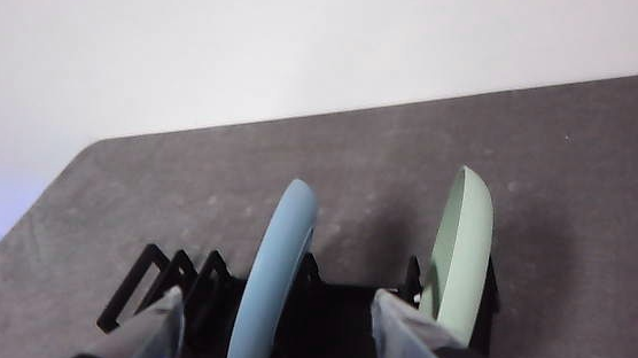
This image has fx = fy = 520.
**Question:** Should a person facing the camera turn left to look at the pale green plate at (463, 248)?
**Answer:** yes

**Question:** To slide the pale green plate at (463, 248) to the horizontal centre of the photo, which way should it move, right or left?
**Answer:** left

